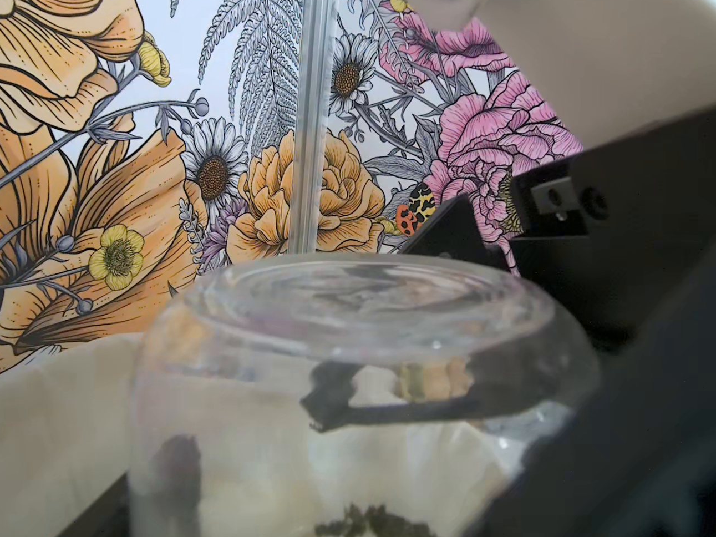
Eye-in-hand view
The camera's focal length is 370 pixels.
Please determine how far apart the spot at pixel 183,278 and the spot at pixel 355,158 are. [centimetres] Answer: 32.3 centimetres.
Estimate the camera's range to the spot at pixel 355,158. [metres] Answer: 0.632 metres.
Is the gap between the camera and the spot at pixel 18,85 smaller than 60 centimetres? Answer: Yes.
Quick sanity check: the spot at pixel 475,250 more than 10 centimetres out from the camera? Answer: Yes.
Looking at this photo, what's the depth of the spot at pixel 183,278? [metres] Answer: 0.484 metres.
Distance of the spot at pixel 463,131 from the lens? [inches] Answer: 21.6 inches.
